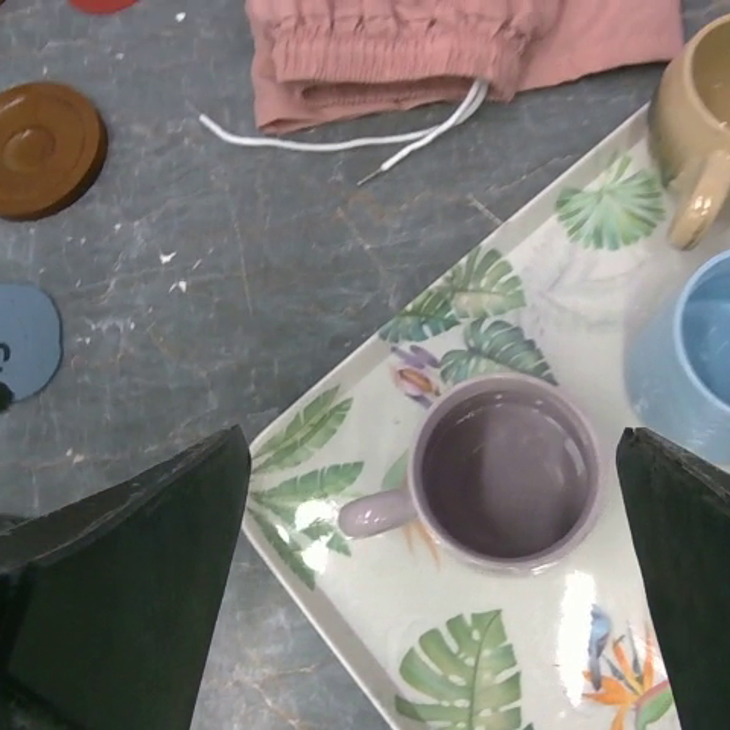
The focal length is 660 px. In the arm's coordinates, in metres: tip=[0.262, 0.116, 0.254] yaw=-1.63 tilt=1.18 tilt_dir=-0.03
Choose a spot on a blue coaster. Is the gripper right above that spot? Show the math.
Blue coaster: at (3, 333)
Spot straight below the gripper: (469, 512)
Gap right in the picture ≈ -0.313 m
Gap up in the picture ≈ 0.121 m
Picture right, in the arm's axes = (cos(yaw), sin(yaw)) = (cos(-1.63), sin(-1.63)) = (-0.059, -0.998)
Picture up, in the arm's axes = (-sin(yaw), cos(yaw)) = (0.998, -0.059)
Move = gap right * picture right + gap up * picture up = -0.313 * (-0.059, -0.998) + 0.121 * (0.998, -0.059) = (0.139, 0.305) m
Goal = tip + move = (0.262, 0.116) + (0.139, 0.305) = (0.401, 0.421) m
Distance to move = sqrt(0.139^2 + 0.305^2) = 0.335 m
Lined up (within 0.02 m)? 0.335 >= 0.02, so no
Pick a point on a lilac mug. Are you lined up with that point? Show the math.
Lilac mug: at (496, 493)
Spot straight below the gripper: (469, 512)
Gap right in the picture ≈ 0.014 m
Gap up in the picture ≈ 0.011 m
Picture right, in the arm's axes = (cos(yaw), sin(yaw)) = (cos(-1.63), sin(-1.63)) = (-0.059, -0.998)
Picture up, in the arm's axes = (-sin(yaw), cos(yaw)) = (0.998, -0.059)
Move = gap right * picture right + gap up * picture up = 0.014 * (-0.059, -0.998) + 0.011 * (0.998, -0.059) = (0.010, -0.015) m
Goal = tip + move = (0.262, 0.116) + (0.010, -0.015) = (0.272, 0.101) m
Distance to move = sqrt(0.010^2 + (-0.015)^2) = 0.018 m
Lined up (within 0.02 m)? 0.018 < 0.02, so yes
